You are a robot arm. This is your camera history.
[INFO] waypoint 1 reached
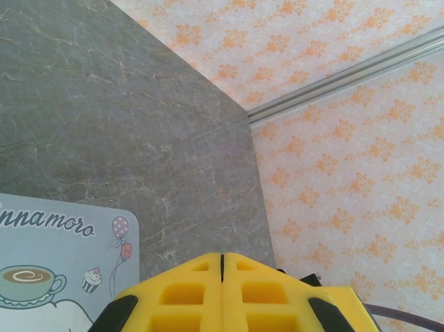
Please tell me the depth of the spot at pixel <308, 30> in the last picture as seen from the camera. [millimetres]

Roughly 540 mm from the viewpoint.

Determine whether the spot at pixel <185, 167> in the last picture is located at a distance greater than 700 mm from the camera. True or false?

false

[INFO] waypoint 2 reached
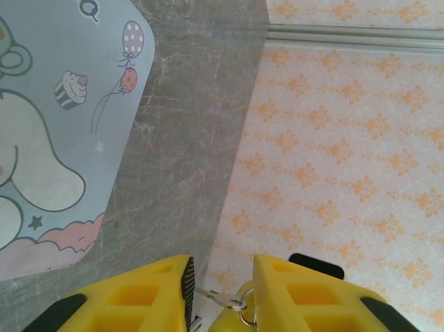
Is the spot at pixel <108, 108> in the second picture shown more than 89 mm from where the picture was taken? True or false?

true

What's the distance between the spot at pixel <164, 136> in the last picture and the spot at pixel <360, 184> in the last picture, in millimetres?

About 469 mm apart.

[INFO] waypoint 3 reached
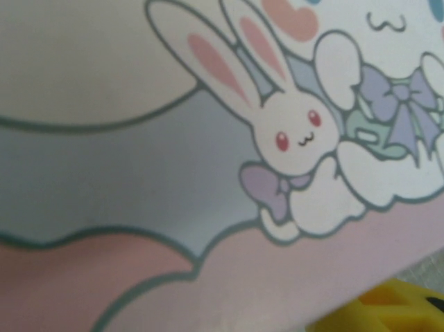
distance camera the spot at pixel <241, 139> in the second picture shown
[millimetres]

Approximately 688 mm.

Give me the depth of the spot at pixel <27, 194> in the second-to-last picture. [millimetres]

Roughly 101 mm.

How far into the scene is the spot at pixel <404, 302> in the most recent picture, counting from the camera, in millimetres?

Looks like 61 mm.

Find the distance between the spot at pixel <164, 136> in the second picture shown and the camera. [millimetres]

It's roughly 320 mm from the lens.

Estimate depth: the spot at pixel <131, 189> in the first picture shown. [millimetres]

Approximately 335 mm.

